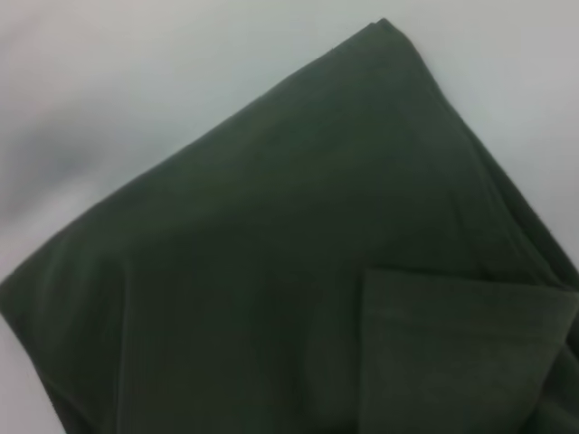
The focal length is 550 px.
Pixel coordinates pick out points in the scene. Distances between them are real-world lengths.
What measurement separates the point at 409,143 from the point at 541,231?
7.3 cm

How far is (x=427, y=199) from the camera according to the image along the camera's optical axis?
26.0cm

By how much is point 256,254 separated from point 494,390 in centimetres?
12.1

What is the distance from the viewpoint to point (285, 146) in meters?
0.273

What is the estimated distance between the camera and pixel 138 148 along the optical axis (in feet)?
0.936

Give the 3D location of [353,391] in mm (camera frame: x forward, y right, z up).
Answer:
(248, 26, -78)

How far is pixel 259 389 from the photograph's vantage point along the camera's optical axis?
0.826 feet

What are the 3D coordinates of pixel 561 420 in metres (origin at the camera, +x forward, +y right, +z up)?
(0.232, 0.112, -0.085)

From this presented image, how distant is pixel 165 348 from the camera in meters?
0.258

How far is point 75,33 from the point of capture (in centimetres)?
30.9

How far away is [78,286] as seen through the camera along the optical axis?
0.264 metres

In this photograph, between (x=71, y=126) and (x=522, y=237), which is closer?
(x=522, y=237)

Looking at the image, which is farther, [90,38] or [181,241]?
[90,38]

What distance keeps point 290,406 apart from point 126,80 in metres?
0.189

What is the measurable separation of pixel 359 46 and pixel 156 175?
0.123 m

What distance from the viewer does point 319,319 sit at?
0.255 meters

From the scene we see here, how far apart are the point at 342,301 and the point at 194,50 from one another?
0.508 ft

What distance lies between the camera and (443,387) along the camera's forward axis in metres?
0.239

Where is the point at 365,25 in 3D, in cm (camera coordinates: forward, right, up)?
(28.7, 3.7, 10.0)

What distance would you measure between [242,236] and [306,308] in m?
0.046
